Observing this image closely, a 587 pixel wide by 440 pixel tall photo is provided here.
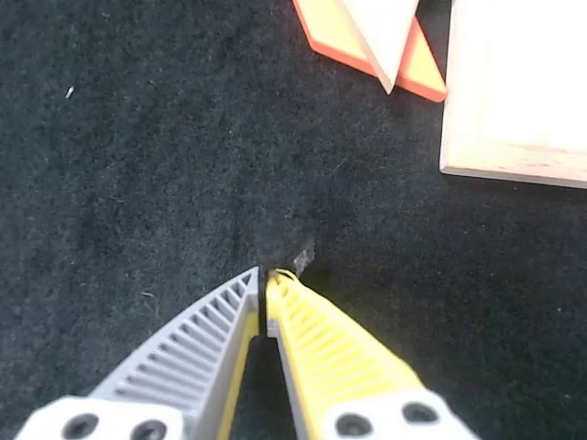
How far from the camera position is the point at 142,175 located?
140 mm

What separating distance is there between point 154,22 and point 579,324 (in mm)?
172

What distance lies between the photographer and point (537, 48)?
13.9cm

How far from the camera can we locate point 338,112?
0.460 feet

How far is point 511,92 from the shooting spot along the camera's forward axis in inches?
5.38

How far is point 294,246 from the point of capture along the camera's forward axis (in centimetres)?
13.6

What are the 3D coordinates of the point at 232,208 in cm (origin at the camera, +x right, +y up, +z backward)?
(-1.7, 0.2, -13.8)

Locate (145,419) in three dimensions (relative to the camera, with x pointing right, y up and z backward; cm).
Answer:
(-2.3, -3.4, -6.9)

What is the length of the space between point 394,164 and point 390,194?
0.033 ft

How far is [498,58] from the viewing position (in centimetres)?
13.8

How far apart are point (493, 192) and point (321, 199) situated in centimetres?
5.5

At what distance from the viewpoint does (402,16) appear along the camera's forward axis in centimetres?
12.7

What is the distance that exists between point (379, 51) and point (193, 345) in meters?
0.10

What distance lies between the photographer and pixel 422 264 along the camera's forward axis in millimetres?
134

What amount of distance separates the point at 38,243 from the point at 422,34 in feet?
0.47

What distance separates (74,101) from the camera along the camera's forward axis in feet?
0.47

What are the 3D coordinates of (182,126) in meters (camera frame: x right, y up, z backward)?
(-0.034, 0.030, -0.142)

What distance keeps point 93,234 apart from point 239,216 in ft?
0.16
